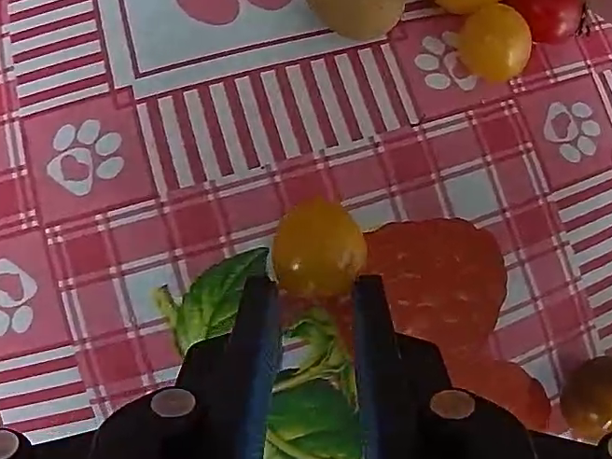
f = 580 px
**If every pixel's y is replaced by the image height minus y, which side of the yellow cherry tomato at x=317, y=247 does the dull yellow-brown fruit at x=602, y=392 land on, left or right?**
Right.

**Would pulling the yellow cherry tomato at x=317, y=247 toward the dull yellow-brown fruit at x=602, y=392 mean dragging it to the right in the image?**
Yes.

